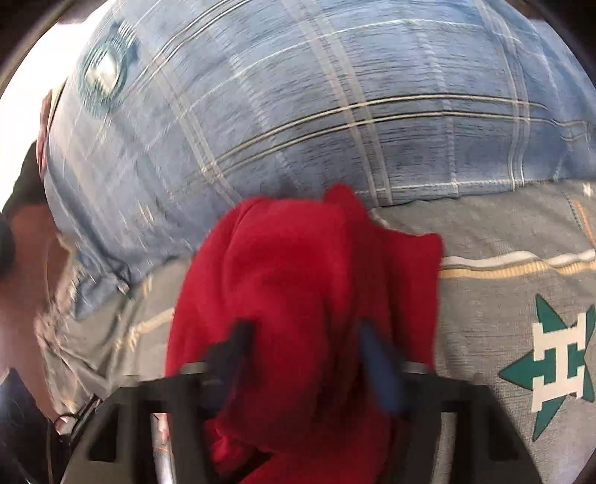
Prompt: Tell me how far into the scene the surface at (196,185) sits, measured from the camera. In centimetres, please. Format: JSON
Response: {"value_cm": 25}

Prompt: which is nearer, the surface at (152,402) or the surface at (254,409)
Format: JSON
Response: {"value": "surface at (152,402)"}

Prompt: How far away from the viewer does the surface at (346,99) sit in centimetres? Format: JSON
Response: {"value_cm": 15}

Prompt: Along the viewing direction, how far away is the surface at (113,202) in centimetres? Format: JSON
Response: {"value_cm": 30}

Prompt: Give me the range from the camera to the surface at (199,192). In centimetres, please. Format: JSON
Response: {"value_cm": 26}

